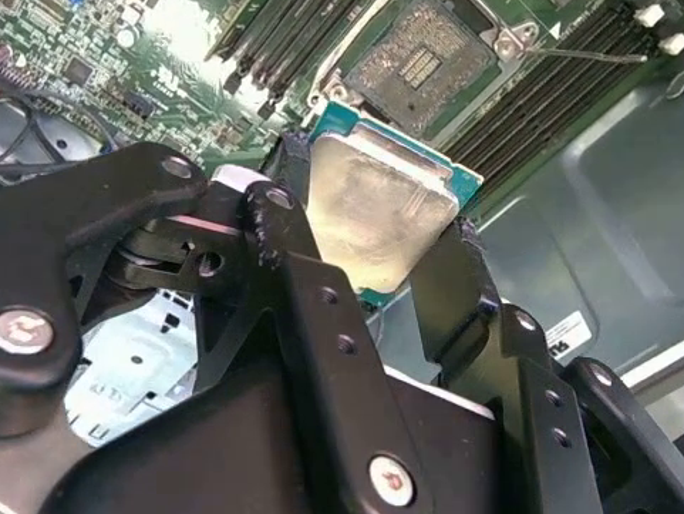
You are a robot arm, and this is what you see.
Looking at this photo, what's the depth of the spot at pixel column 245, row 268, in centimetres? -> 10.4 centimetres
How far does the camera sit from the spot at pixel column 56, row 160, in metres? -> 0.298 metres
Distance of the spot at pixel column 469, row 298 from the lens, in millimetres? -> 129 millimetres
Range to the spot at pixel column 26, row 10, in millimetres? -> 263 millimetres
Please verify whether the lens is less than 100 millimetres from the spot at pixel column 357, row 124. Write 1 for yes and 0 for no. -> 0
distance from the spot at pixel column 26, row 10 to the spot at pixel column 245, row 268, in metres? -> 0.240 metres
